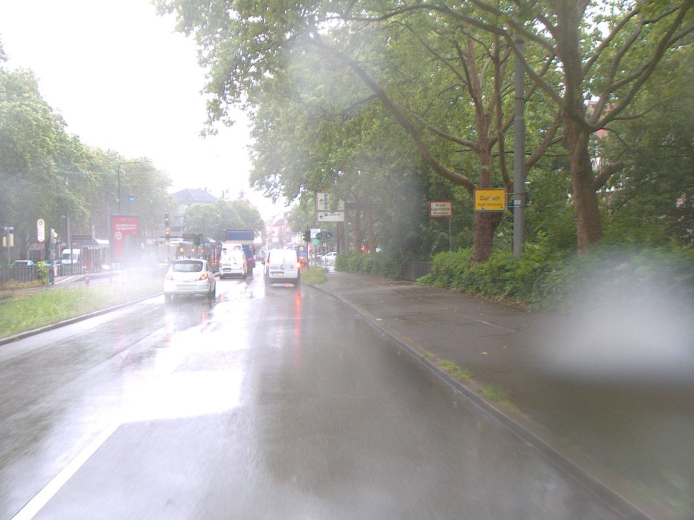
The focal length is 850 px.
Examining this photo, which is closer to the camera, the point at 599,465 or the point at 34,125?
the point at 599,465

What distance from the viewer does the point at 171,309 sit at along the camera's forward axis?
99.5 feet

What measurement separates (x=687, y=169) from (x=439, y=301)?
1573cm

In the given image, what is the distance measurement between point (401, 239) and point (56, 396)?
121 ft

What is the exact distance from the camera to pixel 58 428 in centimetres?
767

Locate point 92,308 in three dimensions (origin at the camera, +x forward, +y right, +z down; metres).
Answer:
(22.58, -6.87, 1.26)

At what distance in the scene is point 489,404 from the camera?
8.83m

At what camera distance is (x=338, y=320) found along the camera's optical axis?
56.8 meters

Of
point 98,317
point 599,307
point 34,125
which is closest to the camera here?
point 599,307

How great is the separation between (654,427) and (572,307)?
11.9 m

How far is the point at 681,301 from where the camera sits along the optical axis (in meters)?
14.1

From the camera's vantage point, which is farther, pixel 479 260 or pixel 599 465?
pixel 479 260

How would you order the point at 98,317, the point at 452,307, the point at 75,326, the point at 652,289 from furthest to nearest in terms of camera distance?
the point at 452,307
the point at 98,317
the point at 75,326
the point at 652,289

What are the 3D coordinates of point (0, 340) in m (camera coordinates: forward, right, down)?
(14.99, -6.23, 1.39)

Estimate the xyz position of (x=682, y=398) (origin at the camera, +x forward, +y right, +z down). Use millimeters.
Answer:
(8396, 3272, 1287)

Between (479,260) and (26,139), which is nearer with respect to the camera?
(479,260)

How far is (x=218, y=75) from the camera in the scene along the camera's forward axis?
24.5m

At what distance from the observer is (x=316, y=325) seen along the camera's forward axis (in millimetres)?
56670

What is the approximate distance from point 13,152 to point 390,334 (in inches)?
2093

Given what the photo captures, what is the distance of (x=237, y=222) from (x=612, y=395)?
70.2 meters

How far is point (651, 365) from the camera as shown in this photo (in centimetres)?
1074

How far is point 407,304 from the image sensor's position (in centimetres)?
2519

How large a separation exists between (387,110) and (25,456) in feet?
101
